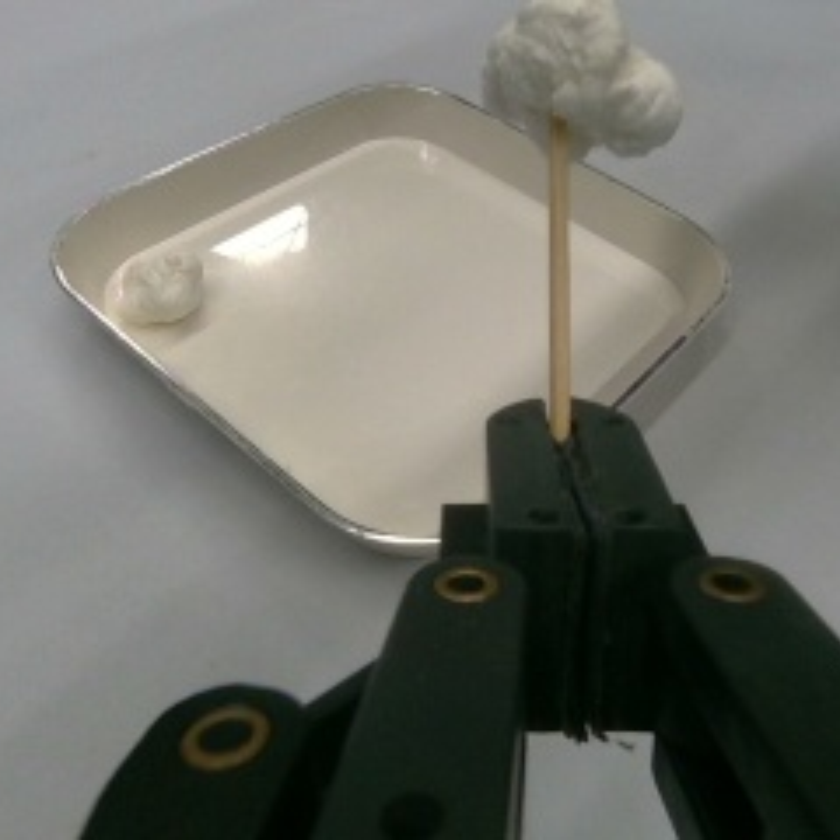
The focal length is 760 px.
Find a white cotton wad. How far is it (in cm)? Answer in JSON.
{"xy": [152, 292], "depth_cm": 19.7}
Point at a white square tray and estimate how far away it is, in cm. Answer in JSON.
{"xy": [358, 218], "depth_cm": 24.7}
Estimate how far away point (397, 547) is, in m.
0.16
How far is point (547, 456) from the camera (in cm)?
9.4
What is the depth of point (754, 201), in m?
0.28
